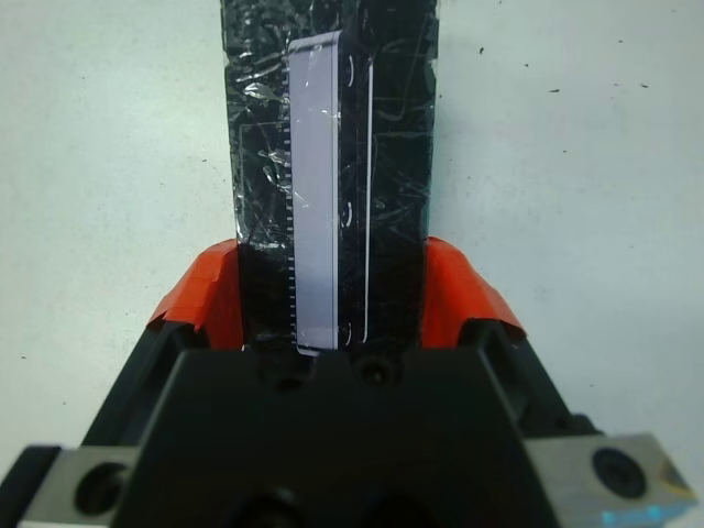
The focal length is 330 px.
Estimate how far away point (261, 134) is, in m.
0.10
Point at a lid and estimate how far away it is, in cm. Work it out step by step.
Position in the image: (329, 131)
Endpoints: (233, 177), (429, 177)
Apparent size = 429 - 233 = 196 px
Physical size ≈ 6.0 cm
Depth = focal length * physical size / apparent size = 330 * 6.0 / 196 = 10.1 cm
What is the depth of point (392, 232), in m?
0.10
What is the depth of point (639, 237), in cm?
14.1
